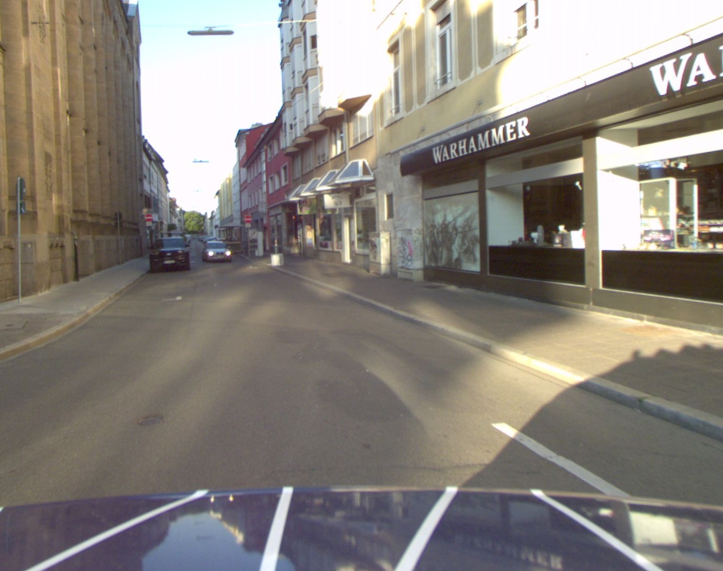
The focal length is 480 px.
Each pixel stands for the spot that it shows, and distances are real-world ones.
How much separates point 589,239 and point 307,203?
1882cm

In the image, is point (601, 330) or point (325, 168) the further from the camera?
point (325, 168)

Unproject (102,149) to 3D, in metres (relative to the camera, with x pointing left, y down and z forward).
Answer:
(14.80, -7.68, 25.15)

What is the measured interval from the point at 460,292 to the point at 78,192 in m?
16.6

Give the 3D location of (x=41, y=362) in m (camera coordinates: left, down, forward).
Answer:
(4.85, 1.18, 6.79)

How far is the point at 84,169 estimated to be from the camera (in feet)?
64.1

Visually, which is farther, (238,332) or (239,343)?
(238,332)

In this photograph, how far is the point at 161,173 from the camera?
238ft

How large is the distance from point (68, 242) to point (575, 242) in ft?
52.4

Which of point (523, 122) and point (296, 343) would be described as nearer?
point (296, 343)

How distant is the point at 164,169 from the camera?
73.0 meters

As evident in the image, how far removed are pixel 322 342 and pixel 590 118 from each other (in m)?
5.31

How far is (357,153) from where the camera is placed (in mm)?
19471

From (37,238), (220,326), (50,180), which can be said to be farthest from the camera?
(50,180)

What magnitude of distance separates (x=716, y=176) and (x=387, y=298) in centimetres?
820

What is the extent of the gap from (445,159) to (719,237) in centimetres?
654

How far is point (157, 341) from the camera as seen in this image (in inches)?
313

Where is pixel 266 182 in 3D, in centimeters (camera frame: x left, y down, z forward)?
(894, -947, 4311)

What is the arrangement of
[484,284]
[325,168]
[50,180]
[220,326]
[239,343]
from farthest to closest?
1. [325,168]
2. [50,180]
3. [484,284]
4. [220,326]
5. [239,343]

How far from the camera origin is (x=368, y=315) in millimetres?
10906

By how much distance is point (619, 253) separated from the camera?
872 centimetres

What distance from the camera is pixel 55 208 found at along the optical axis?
15.4 metres

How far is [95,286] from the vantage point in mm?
16231
